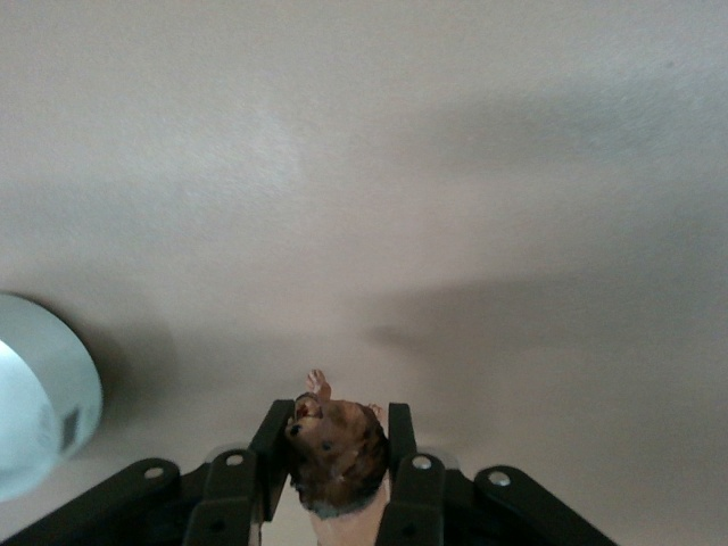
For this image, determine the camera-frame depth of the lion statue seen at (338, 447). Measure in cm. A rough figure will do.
13 centimetres
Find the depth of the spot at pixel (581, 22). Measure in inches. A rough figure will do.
7 inches
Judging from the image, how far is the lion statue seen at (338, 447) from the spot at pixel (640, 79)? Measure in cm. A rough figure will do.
20 centimetres
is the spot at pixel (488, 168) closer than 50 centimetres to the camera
Yep
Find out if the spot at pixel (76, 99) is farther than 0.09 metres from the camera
Yep
